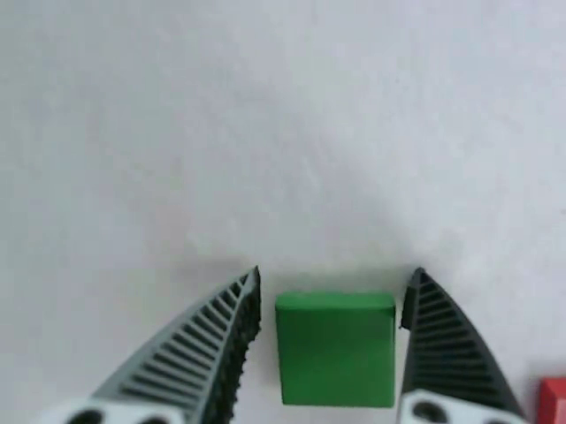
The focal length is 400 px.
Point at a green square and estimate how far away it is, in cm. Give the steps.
Pixel: (334, 349)
Opposite edges: (278, 348), (395, 350)
Apparent size = √((395 − 278)² + (350 − 348)²) = 117 px
Real size ≈ 3.4 cm
Distance from the camera = focal length × real size ÷ apparent size = 400 × 3.4 ÷ 117 = 11.6 cm
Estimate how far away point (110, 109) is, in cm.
11.5
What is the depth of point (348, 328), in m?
0.117
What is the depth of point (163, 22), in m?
0.107
